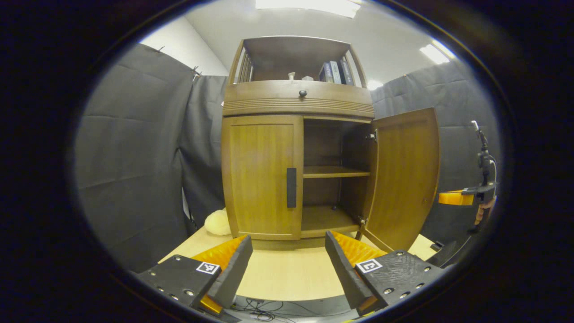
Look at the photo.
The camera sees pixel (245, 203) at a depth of 33.3 centimetres.
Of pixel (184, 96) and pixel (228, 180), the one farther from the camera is pixel (184, 96).
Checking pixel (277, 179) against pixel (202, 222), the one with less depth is pixel (277, 179).
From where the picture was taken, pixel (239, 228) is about 33.9 centimetres away.
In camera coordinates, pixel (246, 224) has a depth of 33.8 centimetres.
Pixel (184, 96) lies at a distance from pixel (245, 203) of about 87.5 centimetres.
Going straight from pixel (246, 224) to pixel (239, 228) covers 2.5 centimetres.
